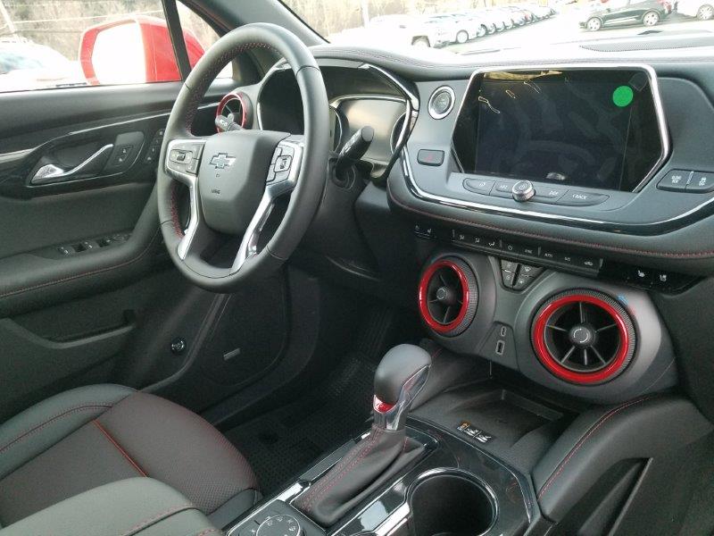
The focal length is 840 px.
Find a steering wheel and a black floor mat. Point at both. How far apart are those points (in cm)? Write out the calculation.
Steering wheel: at (243, 169), depth ≈ 96.9 cm
Black floor mat: at (308, 423), depth ≈ 132.0 cm
Difference across the image ≈ 36.4 cm
Depth difference = 132.0 - 96.9 = 35.1 cm
Distance = sqrt(difference across the image^2 + depth difference^2) = sqrt(36.4^2 + 35.1^2) = 50.6 cm
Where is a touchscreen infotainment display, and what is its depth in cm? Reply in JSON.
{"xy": [560, 126], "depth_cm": 91.9}
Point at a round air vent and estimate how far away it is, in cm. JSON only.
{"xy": [584, 337], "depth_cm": 89.0}
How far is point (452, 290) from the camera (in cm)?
102.4
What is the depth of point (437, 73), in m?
1.040
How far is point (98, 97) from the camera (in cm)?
119.5
